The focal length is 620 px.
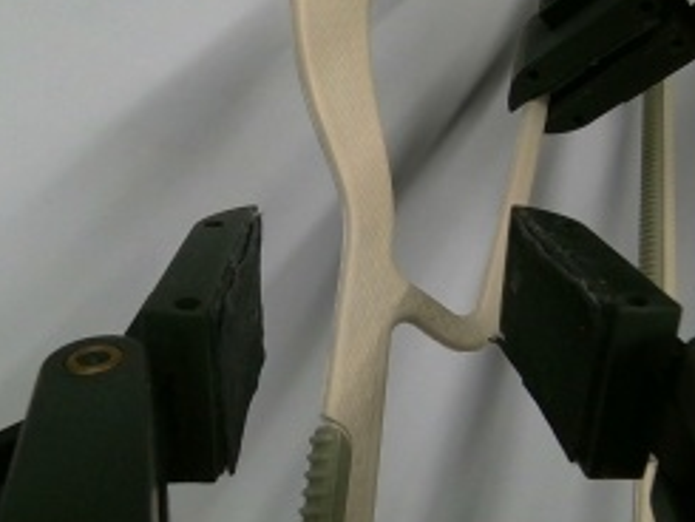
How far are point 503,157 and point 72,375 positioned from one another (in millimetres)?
197

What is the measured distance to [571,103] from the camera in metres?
0.15

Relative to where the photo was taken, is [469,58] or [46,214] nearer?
[46,214]

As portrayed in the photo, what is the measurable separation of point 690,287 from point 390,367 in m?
0.13

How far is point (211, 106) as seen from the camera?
0.20 m

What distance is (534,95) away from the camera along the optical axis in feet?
0.49

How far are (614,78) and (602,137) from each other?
12.8 cm

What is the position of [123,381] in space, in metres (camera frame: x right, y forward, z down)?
(-0.025, 0.069, 0.014)

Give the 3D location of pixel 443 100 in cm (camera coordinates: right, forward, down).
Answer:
(3.7, 23.9, -6.2)

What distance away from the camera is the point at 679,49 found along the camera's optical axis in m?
0.14

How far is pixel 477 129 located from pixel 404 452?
0.420ft

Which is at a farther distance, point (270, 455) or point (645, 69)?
point (270, 455)

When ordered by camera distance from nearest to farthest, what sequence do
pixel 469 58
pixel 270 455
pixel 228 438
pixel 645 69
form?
1. pixel 228 438
2. pixel 645 69
3. pixel 270 455
4. pixel 469 58

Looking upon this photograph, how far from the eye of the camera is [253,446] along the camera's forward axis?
162mm

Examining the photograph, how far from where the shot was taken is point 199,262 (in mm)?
90

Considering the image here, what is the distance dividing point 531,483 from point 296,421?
73 mm

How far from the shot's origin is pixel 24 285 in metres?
0.16

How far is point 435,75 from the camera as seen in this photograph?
24.4 cm

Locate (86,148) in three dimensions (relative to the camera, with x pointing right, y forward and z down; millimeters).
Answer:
(-78, 184, -34)

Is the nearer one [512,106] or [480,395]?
[512,106]

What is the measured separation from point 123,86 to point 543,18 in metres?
0.13

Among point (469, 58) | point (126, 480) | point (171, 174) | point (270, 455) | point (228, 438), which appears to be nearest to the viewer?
point (126, 480)

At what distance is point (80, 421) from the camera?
63 millimetres
